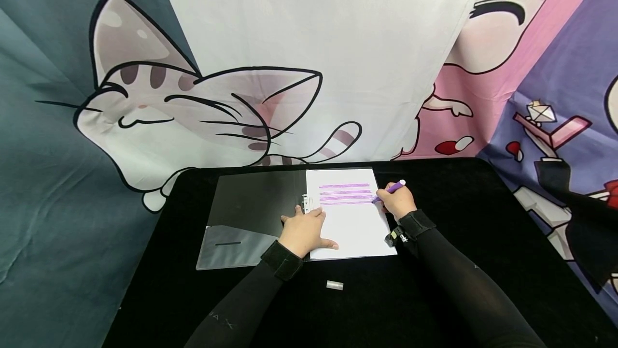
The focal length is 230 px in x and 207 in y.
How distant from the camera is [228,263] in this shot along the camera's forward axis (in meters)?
0.543

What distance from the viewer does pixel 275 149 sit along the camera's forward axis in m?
0.686

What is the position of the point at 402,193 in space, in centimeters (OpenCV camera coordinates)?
(21.2, 5.1, 56.8)

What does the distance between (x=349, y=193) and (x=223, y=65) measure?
46.8 cm

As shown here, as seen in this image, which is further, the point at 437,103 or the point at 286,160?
the point at 286,160

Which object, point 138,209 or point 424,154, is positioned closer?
point 138,209

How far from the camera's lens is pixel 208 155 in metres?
0.697

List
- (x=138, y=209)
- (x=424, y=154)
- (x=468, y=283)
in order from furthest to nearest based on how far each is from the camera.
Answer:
1. (x=424, y=154)
2. (x=138, y=209)
3. (x=468, y=283)

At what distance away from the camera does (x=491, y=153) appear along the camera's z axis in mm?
731

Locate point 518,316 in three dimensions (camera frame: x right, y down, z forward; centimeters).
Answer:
(31.3, 24.4, 35.7)

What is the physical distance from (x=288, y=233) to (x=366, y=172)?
355mm

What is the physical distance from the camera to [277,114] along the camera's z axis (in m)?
0.569

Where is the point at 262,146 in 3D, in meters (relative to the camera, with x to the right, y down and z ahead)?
(-0.157, -0.090, 0.672)

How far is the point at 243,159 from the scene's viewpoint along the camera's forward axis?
0.720 metres

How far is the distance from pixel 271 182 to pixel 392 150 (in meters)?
0.396

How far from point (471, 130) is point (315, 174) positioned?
19.19 inches

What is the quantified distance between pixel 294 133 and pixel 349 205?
0.268m

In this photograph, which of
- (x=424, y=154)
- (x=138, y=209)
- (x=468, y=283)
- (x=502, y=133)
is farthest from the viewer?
(x=424, y=154)

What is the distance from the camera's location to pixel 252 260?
1.799 feet

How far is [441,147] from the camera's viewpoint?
2.369ft

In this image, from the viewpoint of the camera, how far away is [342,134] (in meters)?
0.646

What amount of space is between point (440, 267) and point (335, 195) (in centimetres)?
32.1

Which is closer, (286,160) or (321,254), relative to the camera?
(321,254)
